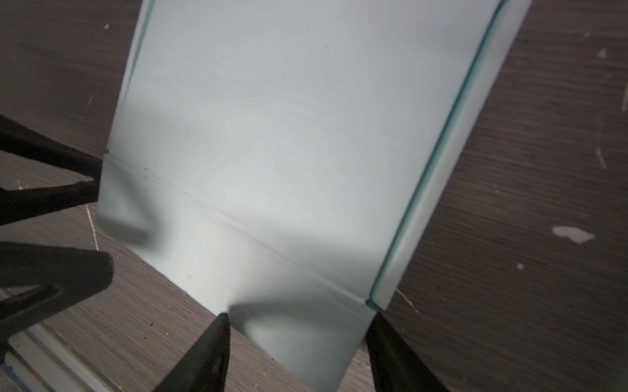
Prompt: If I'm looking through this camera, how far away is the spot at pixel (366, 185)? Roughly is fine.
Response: 75 mm

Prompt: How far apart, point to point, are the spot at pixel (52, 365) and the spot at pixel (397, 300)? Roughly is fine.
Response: 312 mm

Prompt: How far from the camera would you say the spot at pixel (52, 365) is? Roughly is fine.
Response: 204 mm

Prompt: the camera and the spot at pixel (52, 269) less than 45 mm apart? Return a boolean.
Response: False

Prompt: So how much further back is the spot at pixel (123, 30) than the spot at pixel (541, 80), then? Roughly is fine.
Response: 78 mm

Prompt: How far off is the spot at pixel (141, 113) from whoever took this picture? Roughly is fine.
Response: 109 mm

